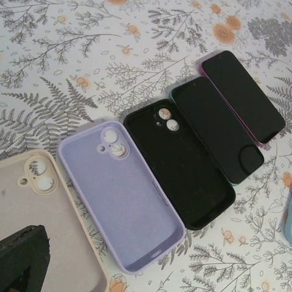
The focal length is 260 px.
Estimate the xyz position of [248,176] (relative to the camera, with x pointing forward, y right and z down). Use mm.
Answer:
(333, 134, 40)

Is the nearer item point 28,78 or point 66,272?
point 66,272

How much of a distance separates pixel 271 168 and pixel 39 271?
0.329 m

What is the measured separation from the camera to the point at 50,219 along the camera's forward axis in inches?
10.06

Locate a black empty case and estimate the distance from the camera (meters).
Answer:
(182,164), 0.309 meters

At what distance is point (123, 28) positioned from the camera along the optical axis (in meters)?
0.366

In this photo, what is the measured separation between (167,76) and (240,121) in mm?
116

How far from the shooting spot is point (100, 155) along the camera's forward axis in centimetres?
28.9

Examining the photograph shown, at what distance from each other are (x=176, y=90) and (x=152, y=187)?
130mm

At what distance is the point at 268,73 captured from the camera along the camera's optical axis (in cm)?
41.7

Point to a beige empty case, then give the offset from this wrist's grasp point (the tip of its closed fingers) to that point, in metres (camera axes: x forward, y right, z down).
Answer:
[23,201], offset (0.159, -0.123, 0.017)

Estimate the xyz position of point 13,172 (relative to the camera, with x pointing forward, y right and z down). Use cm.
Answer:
(25.8, -12.4, 2.5)

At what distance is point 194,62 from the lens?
380 mm

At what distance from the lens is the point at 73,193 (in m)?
0.271

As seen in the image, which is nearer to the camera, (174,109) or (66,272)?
(66,272)

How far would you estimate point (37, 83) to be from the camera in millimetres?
302

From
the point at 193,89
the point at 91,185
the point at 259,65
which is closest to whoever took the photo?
the point at 91,185

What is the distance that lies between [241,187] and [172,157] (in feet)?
0.323

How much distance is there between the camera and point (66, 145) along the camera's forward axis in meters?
0.283

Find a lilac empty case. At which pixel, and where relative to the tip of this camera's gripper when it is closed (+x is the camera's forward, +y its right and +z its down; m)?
(121, 194), offset (0.185, -0.035, 0.017)
